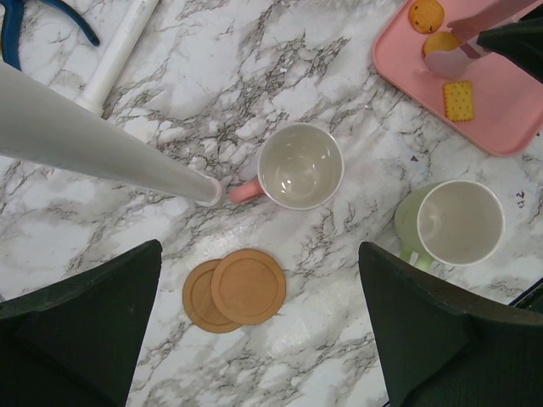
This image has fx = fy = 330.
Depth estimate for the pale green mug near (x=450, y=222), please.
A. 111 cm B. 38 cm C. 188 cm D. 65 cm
B
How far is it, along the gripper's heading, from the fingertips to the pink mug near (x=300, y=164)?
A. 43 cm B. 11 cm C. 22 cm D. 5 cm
C
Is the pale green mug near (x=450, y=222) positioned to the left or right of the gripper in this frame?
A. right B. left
A
